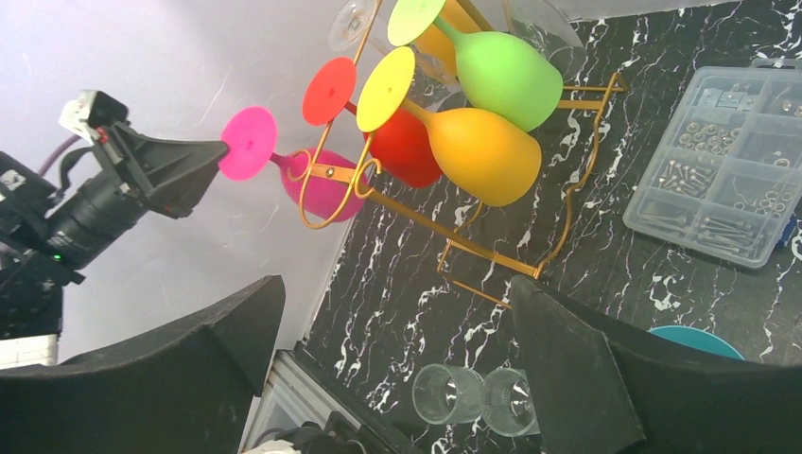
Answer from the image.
Hey, if someone wanted to slide the gold rack at [346, 175] so it lines up with the gripper, would they push it right or left in the photo?
Right

So in this frame, is the teal bowl at [706, 338] off to the left or the right of the gripper?
Right

Quick check: if the gripper pushes 3 centimetres straight ahead, do the fingertips go beyond the teal bowl at [706, 338]? Answer yes or no.
No

